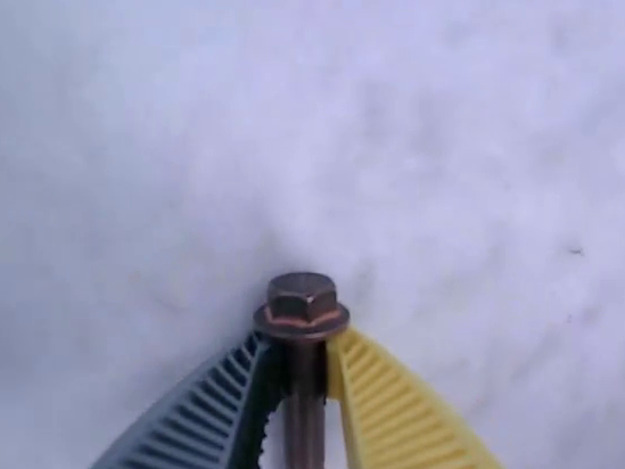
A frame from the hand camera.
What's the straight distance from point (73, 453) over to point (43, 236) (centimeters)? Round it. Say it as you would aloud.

five centimetres

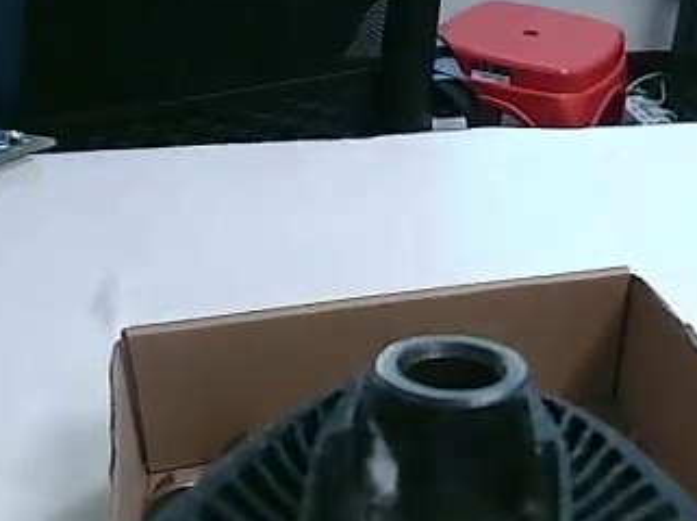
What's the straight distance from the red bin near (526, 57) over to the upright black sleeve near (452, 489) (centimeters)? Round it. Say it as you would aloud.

one hundred twenty-one centimetres

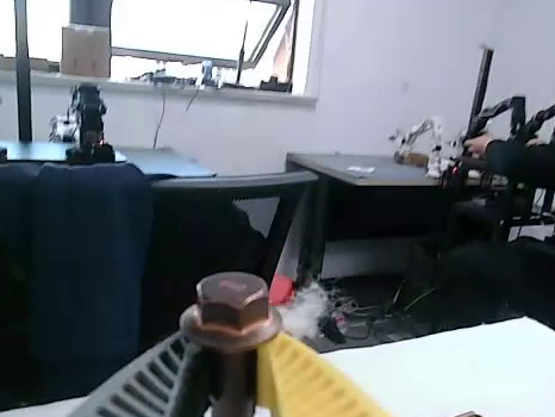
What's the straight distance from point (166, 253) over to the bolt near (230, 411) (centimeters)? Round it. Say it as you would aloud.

fifty-three centimetres

